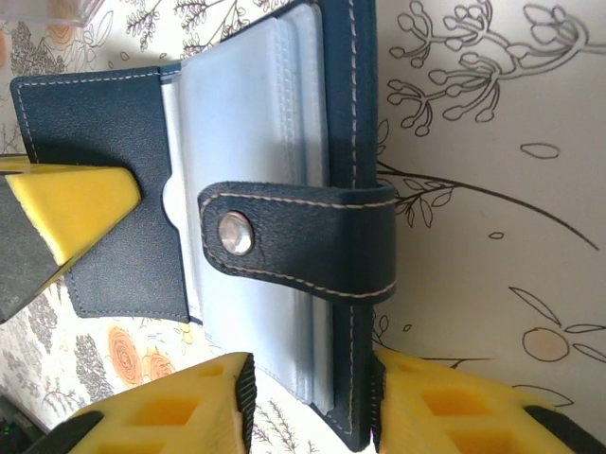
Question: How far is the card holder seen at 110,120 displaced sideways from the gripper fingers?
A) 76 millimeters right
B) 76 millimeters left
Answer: B

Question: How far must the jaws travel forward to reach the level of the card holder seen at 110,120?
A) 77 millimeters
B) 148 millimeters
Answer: A

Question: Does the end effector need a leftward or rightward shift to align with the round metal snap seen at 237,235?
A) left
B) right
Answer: A

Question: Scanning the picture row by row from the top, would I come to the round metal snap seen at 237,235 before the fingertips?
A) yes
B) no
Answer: A

